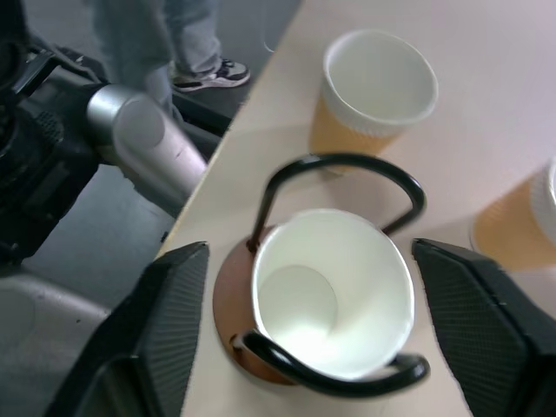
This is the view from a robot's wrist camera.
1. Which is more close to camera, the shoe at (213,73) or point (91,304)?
point (91,304)
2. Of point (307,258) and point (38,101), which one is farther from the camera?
point (38,101)
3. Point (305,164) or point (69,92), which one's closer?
point (305,164)
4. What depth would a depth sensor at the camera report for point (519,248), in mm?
239
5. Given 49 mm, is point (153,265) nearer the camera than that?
no
